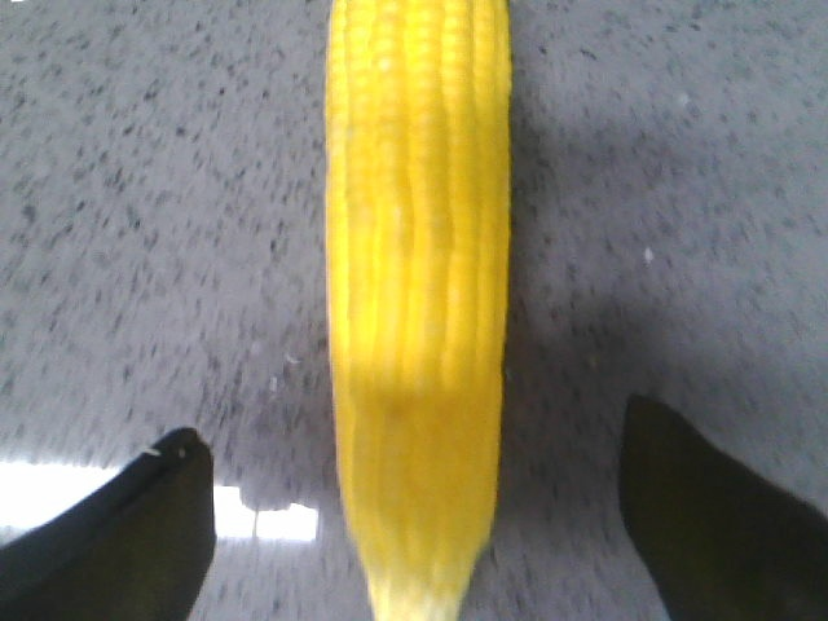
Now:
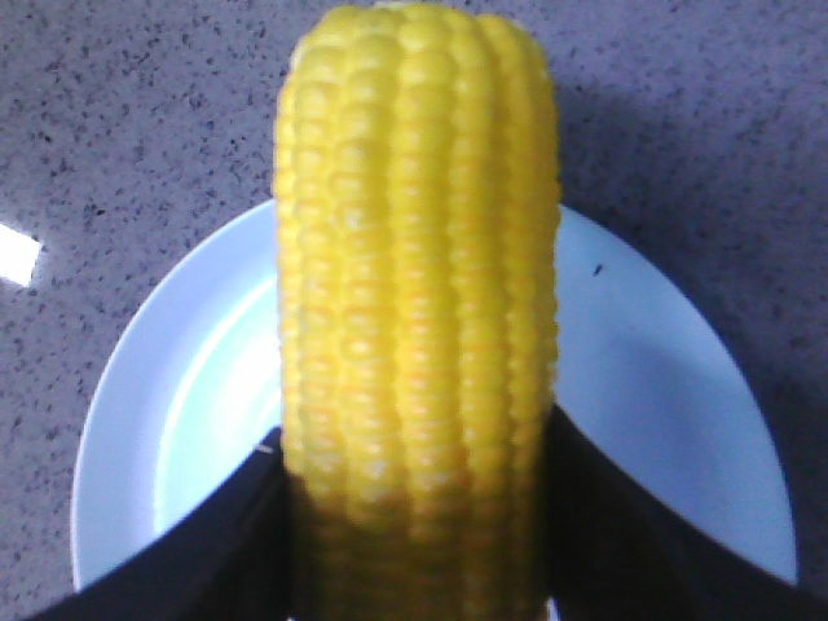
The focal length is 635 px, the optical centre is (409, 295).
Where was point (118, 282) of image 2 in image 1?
out of view
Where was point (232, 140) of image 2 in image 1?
out of view
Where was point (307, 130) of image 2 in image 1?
moved
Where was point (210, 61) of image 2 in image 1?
out of view
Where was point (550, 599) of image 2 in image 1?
on the gripper
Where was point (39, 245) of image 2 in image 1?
out of view
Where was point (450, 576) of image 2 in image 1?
moved
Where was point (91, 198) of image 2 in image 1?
out of view
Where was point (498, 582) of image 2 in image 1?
moved
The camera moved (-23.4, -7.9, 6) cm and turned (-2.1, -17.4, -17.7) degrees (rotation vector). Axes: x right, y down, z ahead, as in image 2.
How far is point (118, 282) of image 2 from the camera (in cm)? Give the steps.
Same point in image 1: out of view, so can't triangulate
Estimated depth ≈ 20.9 cm
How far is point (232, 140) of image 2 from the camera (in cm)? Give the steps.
Same point in image 1: out of view, so can't triangulate
Estimated depth ≈ 20.5 cm
